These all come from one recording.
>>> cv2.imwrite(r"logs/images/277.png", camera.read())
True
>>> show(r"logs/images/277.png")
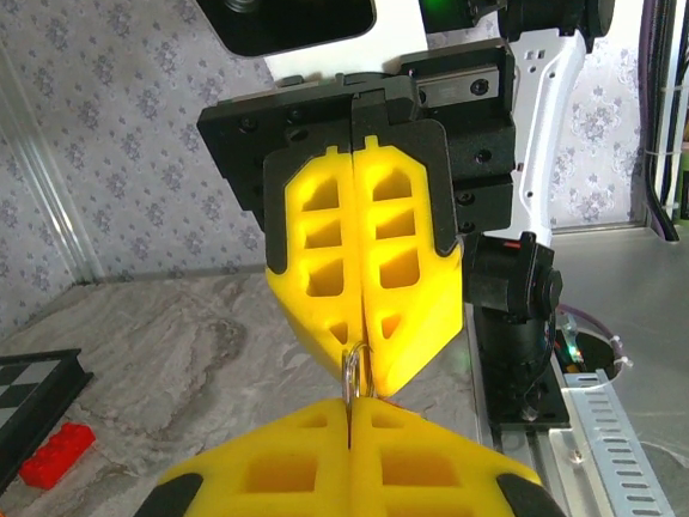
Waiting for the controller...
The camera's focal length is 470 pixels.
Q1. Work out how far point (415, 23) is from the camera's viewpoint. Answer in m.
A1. 0.140 m.

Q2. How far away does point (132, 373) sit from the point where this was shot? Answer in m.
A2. 0.597 m.

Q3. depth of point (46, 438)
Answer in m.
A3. 0.515 m.

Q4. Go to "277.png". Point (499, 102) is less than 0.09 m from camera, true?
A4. No.

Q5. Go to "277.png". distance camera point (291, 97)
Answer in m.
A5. 0.143 m.

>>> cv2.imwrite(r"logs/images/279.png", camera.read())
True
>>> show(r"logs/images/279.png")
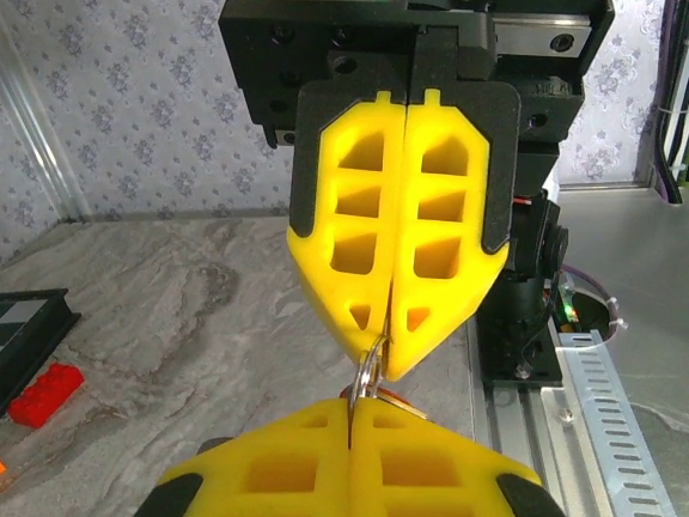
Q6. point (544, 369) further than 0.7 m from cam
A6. No.

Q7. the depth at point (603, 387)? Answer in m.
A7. 0.415 m.

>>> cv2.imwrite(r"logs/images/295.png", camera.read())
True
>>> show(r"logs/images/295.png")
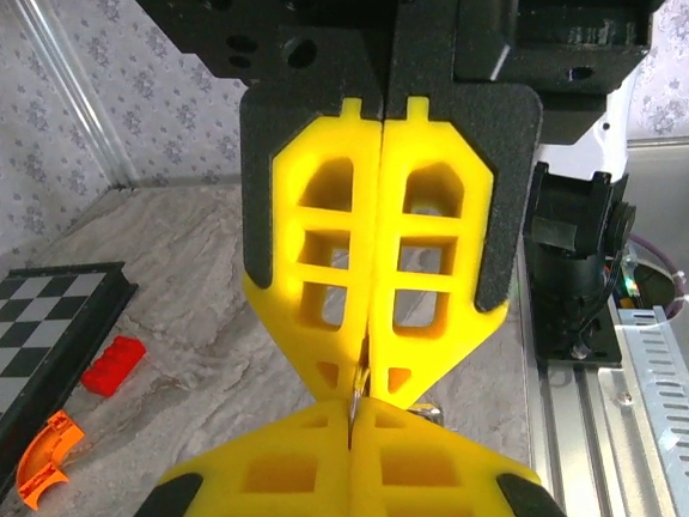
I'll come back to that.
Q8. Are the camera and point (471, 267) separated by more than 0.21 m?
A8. No.

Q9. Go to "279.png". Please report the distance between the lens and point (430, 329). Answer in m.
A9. 0.103 m.

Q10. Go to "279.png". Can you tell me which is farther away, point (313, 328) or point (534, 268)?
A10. Point (313, 328).

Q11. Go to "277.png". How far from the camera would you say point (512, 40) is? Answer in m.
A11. 0.428 m.

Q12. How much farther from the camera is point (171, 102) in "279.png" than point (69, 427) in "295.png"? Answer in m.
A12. 0.328 m.

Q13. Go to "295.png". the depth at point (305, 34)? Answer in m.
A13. 0.085 m.

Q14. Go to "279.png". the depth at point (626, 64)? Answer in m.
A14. 0.632 m.

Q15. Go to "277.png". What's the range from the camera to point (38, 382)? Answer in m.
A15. 0.544 m.

